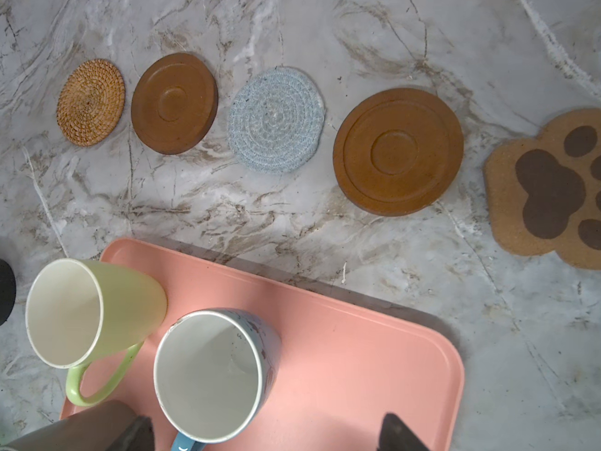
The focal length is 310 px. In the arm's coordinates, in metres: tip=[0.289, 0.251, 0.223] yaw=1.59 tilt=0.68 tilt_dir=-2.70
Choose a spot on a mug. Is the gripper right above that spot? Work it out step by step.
Mug: at (71, 310)
Spot straight below the gripper: (333, 344)
Offset right in the picture ≈ -0.231 m
Offset up in the picture ≈ 0.031 m
Picture right, in the arm's axes = (cos(yaw), sin(yaw)) = (cos(1.59), sin(1.59)) = (-0.019, 1.000)
Picture up, in the arm's axes = (-sin(yaw), cos(yaw)) = (-1.000, -0.019)
Move = offset right × picture right + offset up × picture up = -0.231 × (-0.019, 1.000) + 0.031 × (-1.000, -0.019) = (-0.027, -0.232) m
New position = tip + move = (0.289, 0.251) + (-0.027, -0.232) = (0.262, 0.019) m
Distance to move = √((-0.027)² + (-0.232)²) = 0.234 m
Lined up (within 0.02 m)? 0.234 ≥ 0.02, so no
